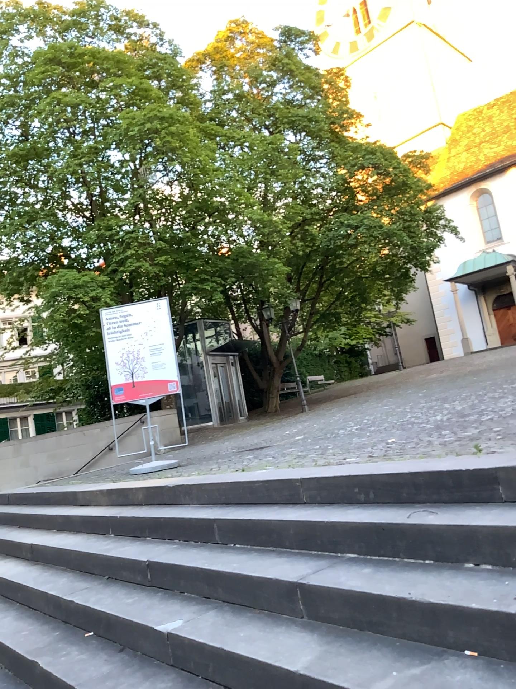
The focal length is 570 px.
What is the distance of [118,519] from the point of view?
14.0 feet

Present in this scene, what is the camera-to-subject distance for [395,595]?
6.25 feet

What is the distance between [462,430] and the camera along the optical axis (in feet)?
13.0

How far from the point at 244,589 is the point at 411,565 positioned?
0.80 metres

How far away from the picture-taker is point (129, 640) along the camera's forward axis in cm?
270

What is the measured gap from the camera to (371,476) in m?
2.83

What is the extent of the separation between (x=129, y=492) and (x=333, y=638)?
9.47ft

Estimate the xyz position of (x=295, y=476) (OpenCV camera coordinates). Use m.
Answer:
(0.22, 0.80, 3.24)

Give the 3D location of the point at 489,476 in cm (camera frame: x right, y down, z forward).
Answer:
(97, 58, 235)

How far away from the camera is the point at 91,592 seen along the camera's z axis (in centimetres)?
333

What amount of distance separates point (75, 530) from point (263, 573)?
8.02 ft

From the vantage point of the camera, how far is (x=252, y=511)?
3307mm

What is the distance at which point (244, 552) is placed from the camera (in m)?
2.87

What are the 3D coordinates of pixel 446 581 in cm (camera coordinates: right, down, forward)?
(64, 83, 193)

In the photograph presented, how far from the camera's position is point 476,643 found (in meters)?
1.70
